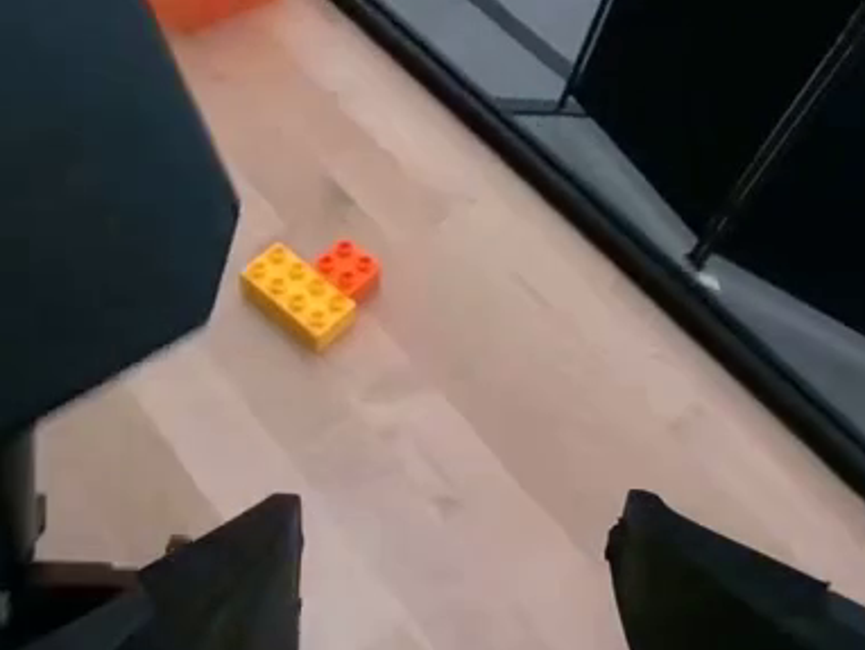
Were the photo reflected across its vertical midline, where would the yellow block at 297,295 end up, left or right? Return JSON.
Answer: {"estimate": "right"}
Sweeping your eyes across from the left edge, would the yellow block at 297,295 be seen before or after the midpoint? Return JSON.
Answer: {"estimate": "before"}
